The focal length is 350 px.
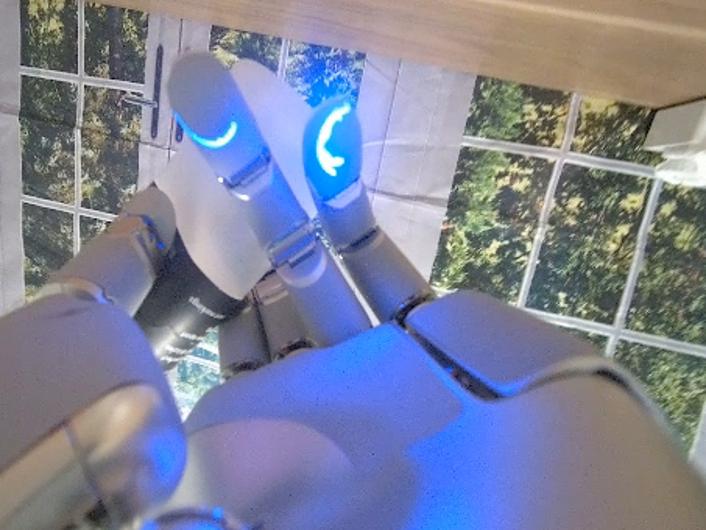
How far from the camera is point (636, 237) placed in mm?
393

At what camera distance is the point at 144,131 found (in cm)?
32.1

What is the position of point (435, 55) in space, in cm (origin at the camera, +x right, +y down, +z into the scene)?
(6.8, -16.7, 32.6)

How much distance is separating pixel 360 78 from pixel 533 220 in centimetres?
20.9

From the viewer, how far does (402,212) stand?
363 millimetres

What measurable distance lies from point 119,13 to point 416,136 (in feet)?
1.01

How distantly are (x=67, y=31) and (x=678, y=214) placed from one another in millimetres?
605

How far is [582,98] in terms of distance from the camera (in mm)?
370

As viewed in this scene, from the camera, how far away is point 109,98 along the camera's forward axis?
0.31 m

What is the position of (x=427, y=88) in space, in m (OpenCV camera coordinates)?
(0.066, -0.152, 0.349)

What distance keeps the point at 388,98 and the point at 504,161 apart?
12.3 cm

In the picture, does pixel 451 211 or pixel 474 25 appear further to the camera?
pixel 451 211

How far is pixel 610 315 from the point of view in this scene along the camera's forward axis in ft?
1.32

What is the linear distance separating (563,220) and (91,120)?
18.75 inches

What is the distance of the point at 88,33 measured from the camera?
11.83 inches

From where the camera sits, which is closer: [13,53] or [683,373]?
[13,53]

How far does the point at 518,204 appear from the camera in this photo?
375 millimetres

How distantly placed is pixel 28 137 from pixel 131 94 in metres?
0.12

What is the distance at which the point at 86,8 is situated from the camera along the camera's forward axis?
0.30 meters

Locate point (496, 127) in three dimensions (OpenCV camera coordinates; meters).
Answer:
(0.129, -0.119, 0.362)

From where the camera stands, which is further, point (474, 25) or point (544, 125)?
point (544, 125)
